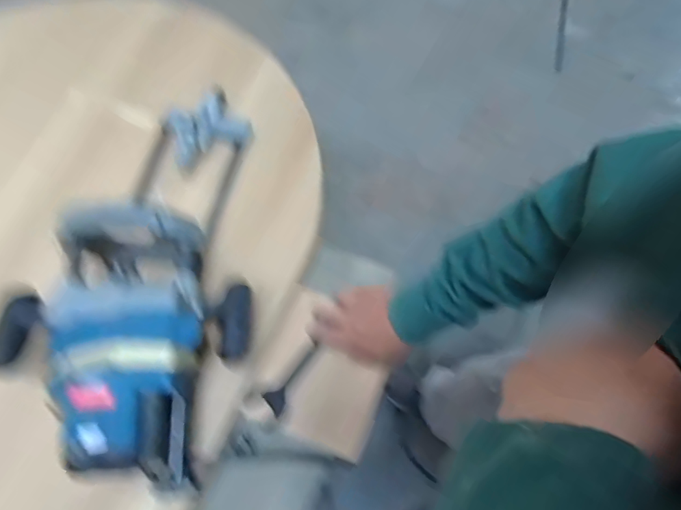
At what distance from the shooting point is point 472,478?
7.44 inches

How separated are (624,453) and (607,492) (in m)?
0.015

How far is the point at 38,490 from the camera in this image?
47.6 centimetres

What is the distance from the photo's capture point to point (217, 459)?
589 millimetres

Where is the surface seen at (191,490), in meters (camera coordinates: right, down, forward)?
(-0.153, 0.242, 0.518)

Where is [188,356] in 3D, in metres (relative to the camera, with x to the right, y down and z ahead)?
(-0.152, 0.102, 0.504)

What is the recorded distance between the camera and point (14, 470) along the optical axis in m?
0.476

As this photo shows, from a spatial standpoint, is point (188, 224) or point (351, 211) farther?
point (351, 211)

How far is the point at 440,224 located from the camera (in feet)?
5.772

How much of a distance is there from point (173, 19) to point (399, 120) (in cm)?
94.9

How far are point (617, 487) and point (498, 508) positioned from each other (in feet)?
0.131

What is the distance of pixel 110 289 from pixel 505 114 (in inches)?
57.63

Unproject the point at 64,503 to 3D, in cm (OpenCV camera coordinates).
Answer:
(-26.6, 24.0, 48.5)

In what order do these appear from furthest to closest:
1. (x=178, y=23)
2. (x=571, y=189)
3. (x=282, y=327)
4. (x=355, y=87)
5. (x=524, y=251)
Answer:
(x=355, y=87)
(x=178, y=23)
(x=282, y=327)
(x=524, y=251)
(x=571, y=189)

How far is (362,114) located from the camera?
68.25 inches

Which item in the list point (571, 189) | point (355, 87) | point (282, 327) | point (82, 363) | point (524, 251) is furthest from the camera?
point (355, 87)

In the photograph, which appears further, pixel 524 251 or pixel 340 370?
pixel 340 370

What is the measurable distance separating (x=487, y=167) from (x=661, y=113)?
2.162 ft

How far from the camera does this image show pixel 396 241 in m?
1.760

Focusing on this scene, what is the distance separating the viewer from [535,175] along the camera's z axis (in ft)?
5.599

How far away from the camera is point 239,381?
63.4 centimetres

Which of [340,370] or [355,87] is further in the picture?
[355,87]

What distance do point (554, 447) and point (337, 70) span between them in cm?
167.0
